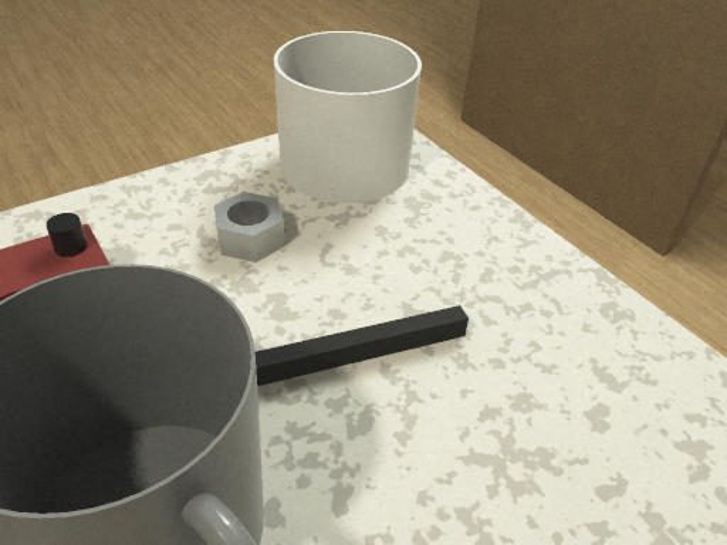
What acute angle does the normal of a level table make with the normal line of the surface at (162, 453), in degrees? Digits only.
0

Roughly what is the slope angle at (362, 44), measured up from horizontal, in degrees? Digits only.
90

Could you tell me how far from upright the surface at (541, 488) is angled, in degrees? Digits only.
90

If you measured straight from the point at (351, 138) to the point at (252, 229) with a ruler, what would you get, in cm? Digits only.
8.4

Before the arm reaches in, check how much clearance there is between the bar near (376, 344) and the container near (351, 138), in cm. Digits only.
11.9

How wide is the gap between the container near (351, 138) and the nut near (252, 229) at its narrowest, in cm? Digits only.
3.6

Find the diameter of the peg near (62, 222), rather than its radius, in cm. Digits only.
1.6

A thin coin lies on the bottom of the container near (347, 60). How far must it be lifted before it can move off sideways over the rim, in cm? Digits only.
7.5

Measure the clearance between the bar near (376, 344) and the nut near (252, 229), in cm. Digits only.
7.9

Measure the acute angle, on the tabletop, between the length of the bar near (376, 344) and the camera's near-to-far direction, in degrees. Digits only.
68

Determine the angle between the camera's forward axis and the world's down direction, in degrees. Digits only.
48

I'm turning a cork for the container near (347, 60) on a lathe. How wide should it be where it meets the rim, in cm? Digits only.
8.9

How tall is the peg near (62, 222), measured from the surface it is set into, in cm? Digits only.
1.7

